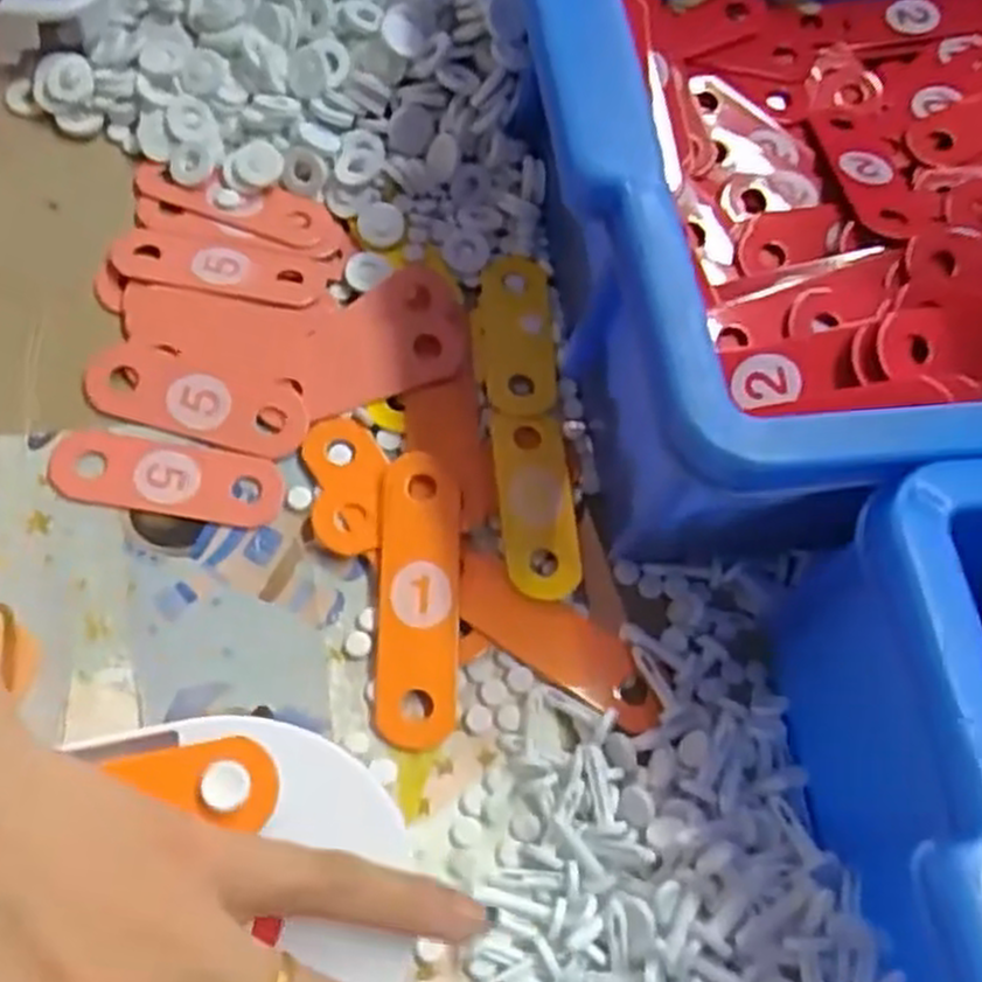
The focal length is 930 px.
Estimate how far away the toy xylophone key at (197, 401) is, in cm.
28.6
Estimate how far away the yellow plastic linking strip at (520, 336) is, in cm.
30.9
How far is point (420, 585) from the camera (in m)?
0.268
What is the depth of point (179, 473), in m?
0.276
